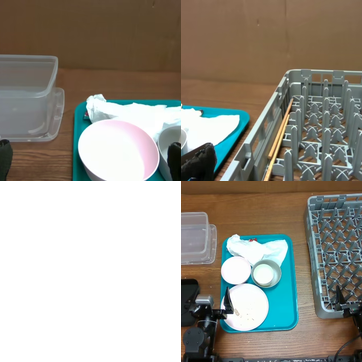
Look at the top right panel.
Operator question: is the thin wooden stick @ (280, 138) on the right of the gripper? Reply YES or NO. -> NO
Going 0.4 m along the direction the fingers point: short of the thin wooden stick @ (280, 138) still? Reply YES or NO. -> NO
